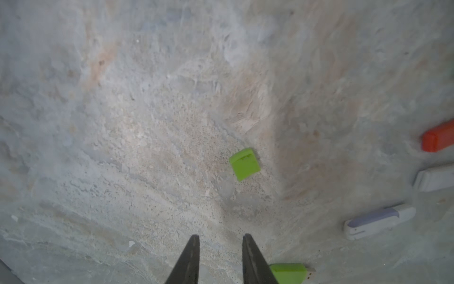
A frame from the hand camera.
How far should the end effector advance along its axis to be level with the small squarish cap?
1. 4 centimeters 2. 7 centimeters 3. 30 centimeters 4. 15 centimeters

1

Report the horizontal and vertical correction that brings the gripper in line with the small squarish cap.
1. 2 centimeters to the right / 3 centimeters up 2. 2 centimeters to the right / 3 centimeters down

1

